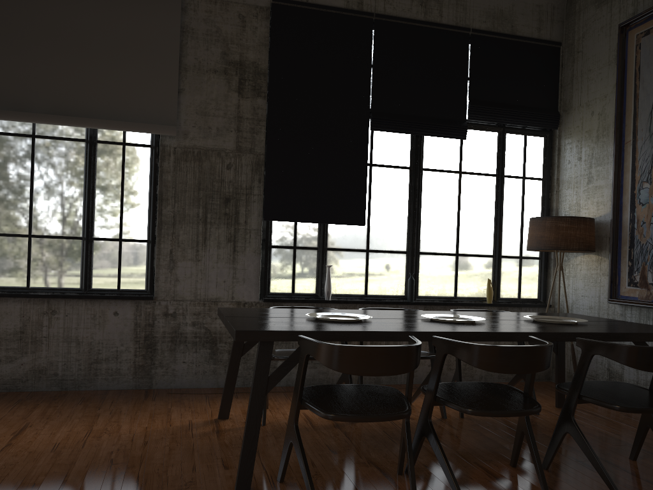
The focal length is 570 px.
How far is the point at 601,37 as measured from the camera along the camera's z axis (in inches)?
264

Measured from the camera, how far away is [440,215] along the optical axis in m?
7.05

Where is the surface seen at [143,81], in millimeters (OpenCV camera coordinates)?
(-1943, -1927, 6011)

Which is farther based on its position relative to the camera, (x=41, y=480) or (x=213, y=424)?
(x=213, y=424)

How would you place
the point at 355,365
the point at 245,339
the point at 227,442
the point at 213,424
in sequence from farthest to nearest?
the point at 213,424 → the point at 227,442 → the point at 245,339 → the point at 355,365

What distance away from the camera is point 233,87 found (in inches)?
248

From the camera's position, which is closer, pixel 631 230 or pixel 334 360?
pixel 334 360

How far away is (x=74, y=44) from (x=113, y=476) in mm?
4405

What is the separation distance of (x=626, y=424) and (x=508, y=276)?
240 centimetres

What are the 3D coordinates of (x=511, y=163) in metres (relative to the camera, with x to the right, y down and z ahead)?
(2.38, -1.29, 7.30)

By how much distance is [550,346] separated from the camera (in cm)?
350

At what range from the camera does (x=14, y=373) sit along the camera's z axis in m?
5.76

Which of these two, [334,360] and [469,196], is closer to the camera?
[334,360]

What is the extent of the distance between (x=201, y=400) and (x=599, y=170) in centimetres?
520

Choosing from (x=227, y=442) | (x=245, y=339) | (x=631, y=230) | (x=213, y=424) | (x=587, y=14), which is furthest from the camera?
(x=587, y=14)

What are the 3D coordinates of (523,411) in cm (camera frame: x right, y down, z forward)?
(122, 92, 351)

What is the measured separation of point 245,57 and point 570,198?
4.33m

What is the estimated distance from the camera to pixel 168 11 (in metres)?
6.04

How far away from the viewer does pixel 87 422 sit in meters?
4.82

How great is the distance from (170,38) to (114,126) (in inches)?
45.1

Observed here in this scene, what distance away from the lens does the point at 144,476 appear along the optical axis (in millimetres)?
3700

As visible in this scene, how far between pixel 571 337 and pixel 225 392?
9.54 ft

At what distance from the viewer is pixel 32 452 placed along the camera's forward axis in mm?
4052
